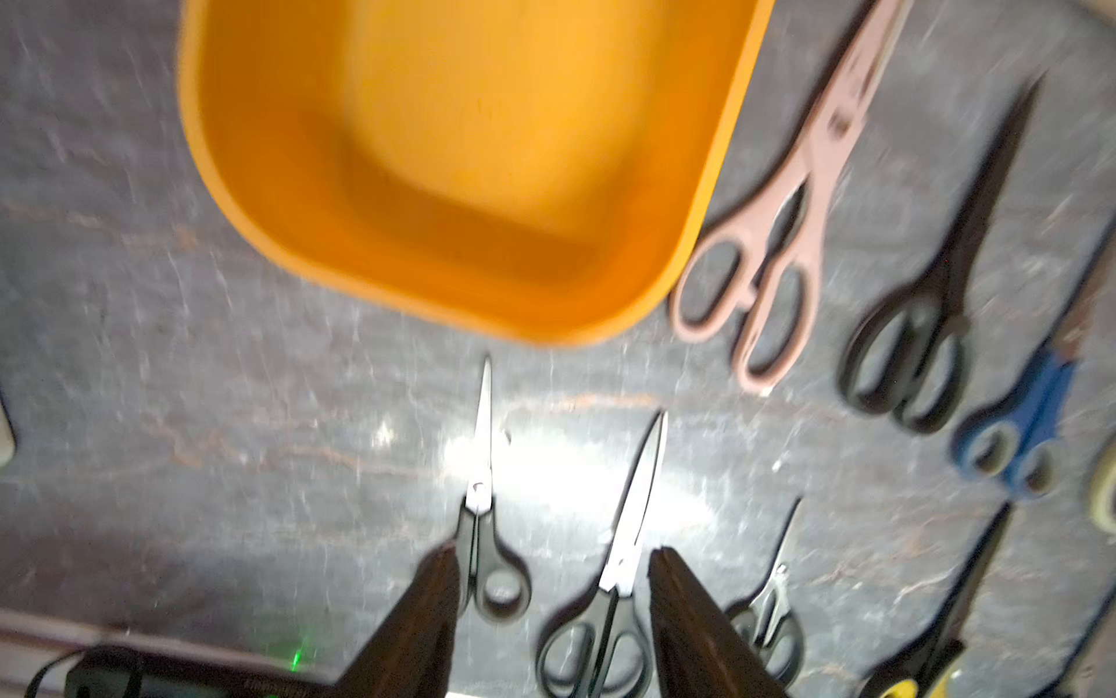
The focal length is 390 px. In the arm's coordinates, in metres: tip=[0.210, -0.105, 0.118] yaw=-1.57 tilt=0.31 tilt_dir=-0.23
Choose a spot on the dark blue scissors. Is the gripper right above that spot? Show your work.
Dark blue scissors: pixel (1005, 442)
Going straight down, the gripper lands at: (538, 410)
Error right in the image ≈ 0.264 m
Error up in the image ≈ -0.024 m
Image right, in the arm's axes = (cos(yaw), sin(yaw)) = (cos(-1.57), sin(-1.57)) = (0.001, -1.000)
Image up, in the arm's axes = (-sin(yaw), cos(yaw)) = (1.000, 0.001)
Move = error right * image right + error up * image up = 0.264 * (0.001, -1.000) + (-0.024) * (1.000, 0.001) = (-0.024, -0.264) m
Target = tip + move = (0.210, -0.105) + (-0.024, -0.264) = (0.186, -0.369) m
Distance to move = sqrt((-0.024)^2 + (-0.264)^2) = 0.265 m
Lined up (within 0.02 m)? 0.265 >= 0.02, so no
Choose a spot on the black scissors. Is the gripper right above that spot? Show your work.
Black scissors: pixel (927, 303)
Going straight down, the gripper lands at: (538, 410)
Error right in the image ≈ 0.200 m
Error up in the image ≈ 0.051 m
Image right, in the arm's axes = (cos(yaw), sin(yaw)) = (cos(-1.57), sin(-1.57)) = (0.001, -1.000)
Image up, in the arm's axes = (-sin(yaw), cos(yaw)) = (1.000, 0.001)
Move = error right * image right + error up * image up = 0.200 * (0.001, -1.000) + 0.051 * (1.000, 0.001) = (0.051, -0.200) m
Target = tip + move = (0.210, -0.105) + (0.051, -0.200) = (0.261, -0.305) m
Distance to move = sqrt(0.051^2 + (-0.200)^2) = 0.206 m
Lined up (within 0.02 m)? 0.206 >= 0.02, so no
